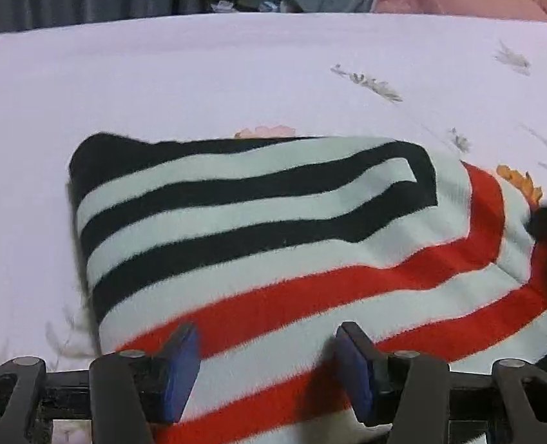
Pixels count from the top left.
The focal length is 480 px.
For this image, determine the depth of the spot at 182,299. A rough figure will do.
17 centimeters
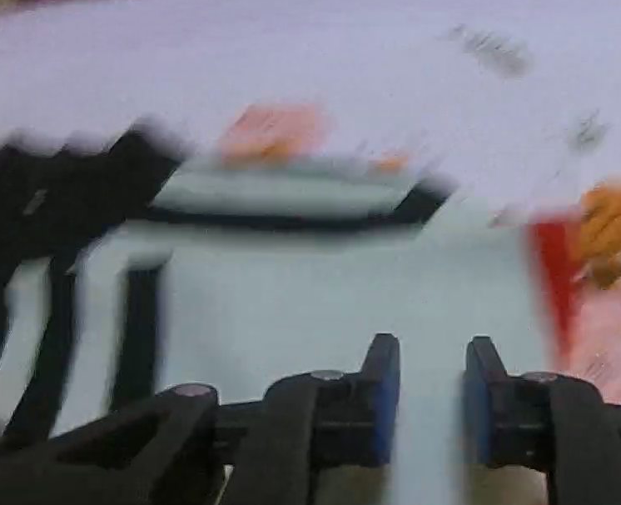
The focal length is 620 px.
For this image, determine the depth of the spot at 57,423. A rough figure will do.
18 centimeters
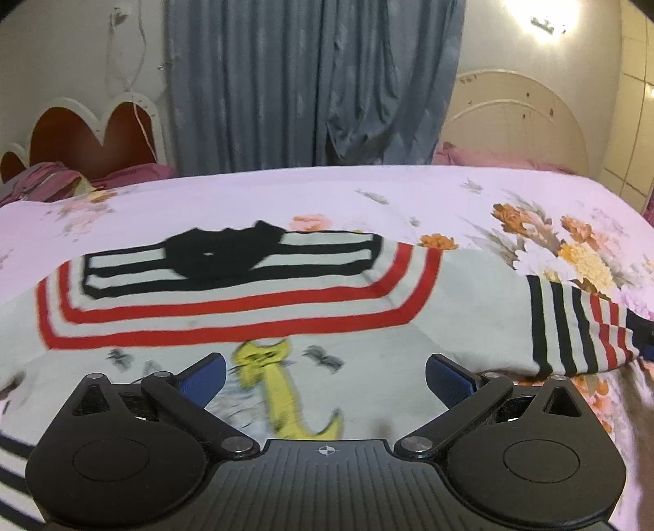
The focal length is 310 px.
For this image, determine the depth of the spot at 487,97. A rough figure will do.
135 centimeters
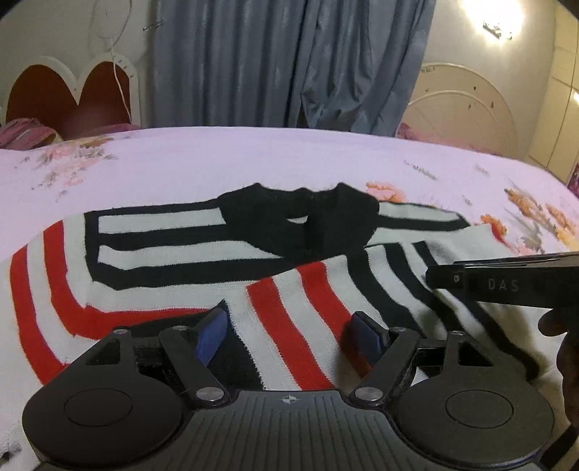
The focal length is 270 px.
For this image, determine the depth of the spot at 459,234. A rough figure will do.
24 centimeters
